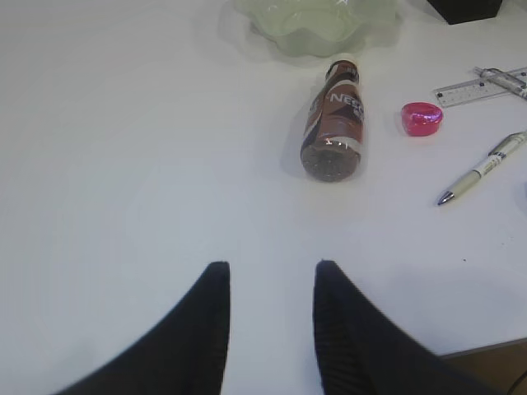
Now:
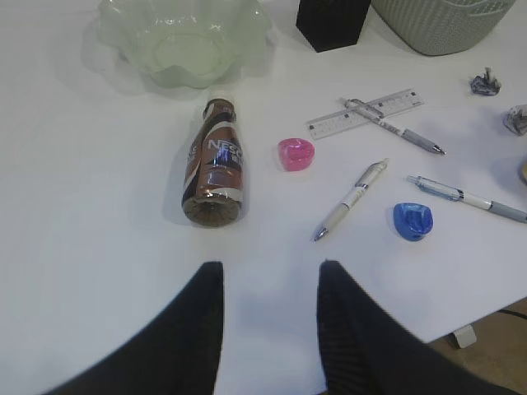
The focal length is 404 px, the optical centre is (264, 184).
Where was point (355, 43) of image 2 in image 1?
[494, 16]
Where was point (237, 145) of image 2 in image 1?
[359, 101]
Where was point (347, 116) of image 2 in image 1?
[482, 85]
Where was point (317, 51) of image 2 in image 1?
[449, 23]
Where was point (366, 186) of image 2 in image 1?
[502, 155]
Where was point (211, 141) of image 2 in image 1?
[333, 95]
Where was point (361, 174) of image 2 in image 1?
[497, 143]
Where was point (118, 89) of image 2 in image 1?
[246, 56]
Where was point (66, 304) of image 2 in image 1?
[190, 232]
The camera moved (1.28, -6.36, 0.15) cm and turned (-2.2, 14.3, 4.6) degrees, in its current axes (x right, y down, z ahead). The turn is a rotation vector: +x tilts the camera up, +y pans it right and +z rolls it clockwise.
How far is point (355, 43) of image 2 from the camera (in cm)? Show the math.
Match in image 1: (494, 16)
Lens distortion: small
Without the rotation = (494, 16) rotated by (2.2, -14.3, -4.6) degrees = (364, 2)
Parallax in y = 2 - 43 = -41 px
Pixels from centre = 2 - 184 = -182 px
Depth = (focal length * move down - pixels from centre * move ahead) / parallax = (404 * (-6.36) - (-182) * 0.15) / (-41) = (-2569.44 - (-27.3)) / (-41) = -2542.14 / (-41) = 62.0 cm
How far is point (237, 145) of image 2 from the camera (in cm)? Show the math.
Match in image 1: (359, 101)
Lens distortion: small
Without the rotation = (359, 101) rotated by (2.2, -14.3, -4.6) degrees = (250, 84)
Parallax in y = 84 - 145 = -61 px
Pixels from centre = 84 - 184 = -100 px
Depth = (focal length * move down - pixels from centre * move ahead) / parallax = (404 * (-6.36) - (-100) * 0.15) / (-61) = (-2569.44 - (-15)) / (-61) = -2554.44 / (-61) = 41.9 cm
